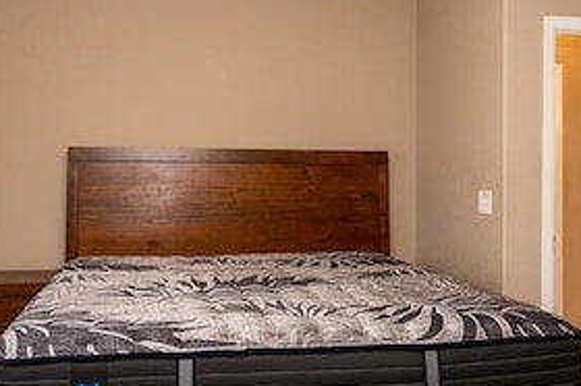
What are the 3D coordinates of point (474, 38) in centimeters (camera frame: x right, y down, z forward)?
(96, -81, 364)

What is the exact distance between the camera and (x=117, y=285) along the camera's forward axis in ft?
9.01

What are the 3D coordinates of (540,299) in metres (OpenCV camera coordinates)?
(1.19, 0.51, 3.28)

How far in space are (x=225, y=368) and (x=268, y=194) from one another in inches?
88.1

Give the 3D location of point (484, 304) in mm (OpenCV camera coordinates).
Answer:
(657, 377, 2337)

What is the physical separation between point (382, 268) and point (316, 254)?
0.63 meters

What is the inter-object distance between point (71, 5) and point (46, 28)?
0.64 feet

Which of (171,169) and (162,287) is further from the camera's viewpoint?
(171,169)

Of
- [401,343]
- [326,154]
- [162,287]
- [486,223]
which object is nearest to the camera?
[401,343]

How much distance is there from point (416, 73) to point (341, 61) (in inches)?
19.6

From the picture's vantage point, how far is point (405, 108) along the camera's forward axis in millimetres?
4419

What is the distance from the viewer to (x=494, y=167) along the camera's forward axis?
3.40 meters

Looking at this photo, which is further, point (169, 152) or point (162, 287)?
point (169, 152)

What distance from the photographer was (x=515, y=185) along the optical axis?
130 inches

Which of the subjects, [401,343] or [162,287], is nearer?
[401,343]

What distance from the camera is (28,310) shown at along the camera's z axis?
7.29ft

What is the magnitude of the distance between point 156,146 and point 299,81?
96cm

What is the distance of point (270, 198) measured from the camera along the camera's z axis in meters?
4.07

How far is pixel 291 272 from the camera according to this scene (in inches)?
129

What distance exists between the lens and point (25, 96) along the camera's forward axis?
3951 mm

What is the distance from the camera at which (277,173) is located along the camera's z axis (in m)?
4.10

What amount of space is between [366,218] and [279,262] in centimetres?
81

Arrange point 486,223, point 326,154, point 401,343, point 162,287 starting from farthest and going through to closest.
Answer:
point 326,154, point 486,223, point 162,287, point 401,343
